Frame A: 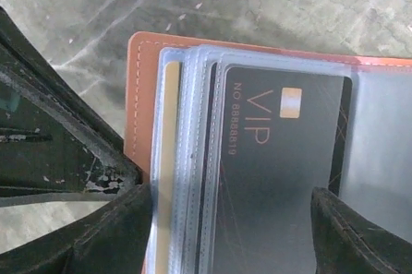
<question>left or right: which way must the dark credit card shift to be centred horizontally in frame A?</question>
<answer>left</answer>
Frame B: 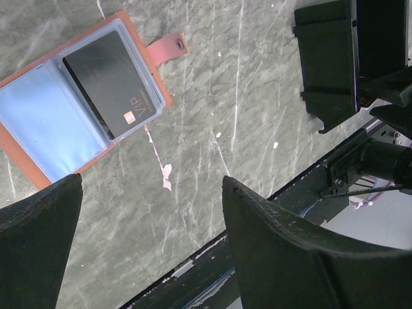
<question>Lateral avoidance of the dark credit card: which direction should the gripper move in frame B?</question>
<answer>right</answer>
